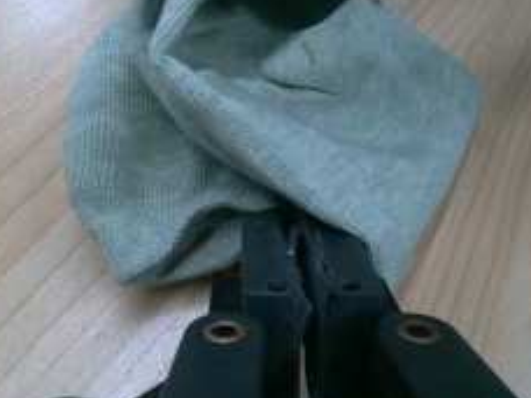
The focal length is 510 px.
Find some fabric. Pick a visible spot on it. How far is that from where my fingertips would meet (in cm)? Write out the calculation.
Where the fingertips would meet: pixel (283, 257), depth ≈ 11.4 cm
Fabric: pixel (238, 115), depth ≈ 8.4 cm
Forward = object depth - fingertip depth = 8.4 - 11.4 = -3.0 cm
Right of the fingertips ≈ -1.0 cm
Down from the fingertips ≈ -2.6 cm
Total distance = √(forward² + right² + down²) = √((-3.0)² + (-1.0)² + (-2.6)²) = 4.1 cm
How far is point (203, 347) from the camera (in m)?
0.062
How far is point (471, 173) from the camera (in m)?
0.138
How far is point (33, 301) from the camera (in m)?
0.115
